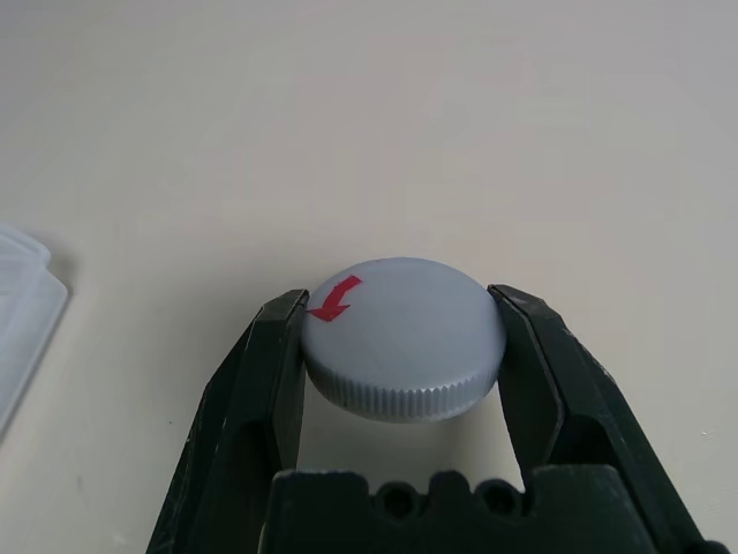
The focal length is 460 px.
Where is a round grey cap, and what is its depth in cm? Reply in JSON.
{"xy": [401, 334], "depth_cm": 10.3}
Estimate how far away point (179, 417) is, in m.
0.14
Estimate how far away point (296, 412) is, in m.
0.10
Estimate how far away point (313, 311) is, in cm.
11.1
